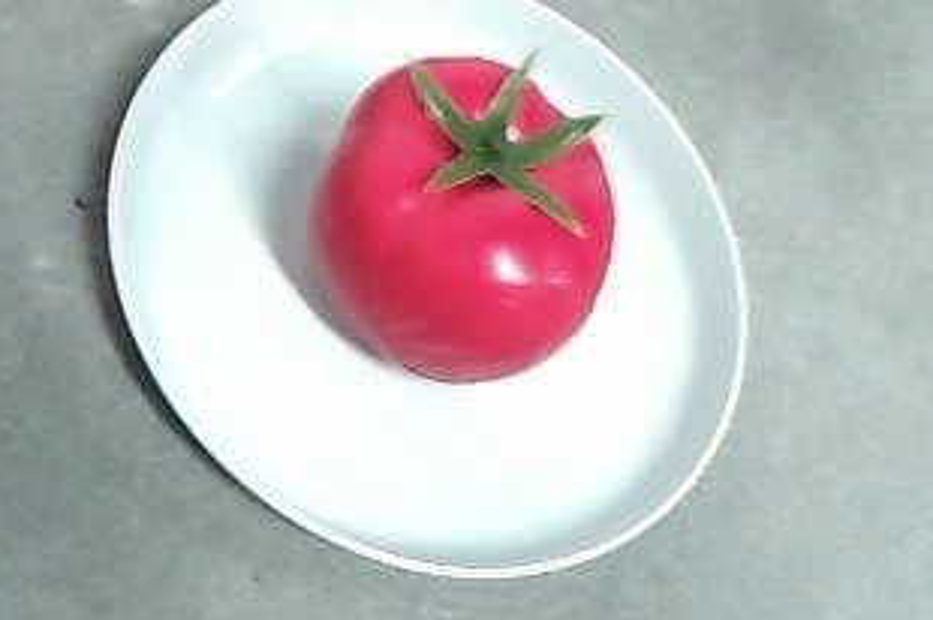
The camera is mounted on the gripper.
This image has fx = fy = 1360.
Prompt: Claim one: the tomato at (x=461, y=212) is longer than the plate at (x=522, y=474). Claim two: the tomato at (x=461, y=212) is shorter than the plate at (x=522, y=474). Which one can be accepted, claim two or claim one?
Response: claim two

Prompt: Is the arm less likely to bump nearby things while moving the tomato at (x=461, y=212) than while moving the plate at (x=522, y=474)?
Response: yes

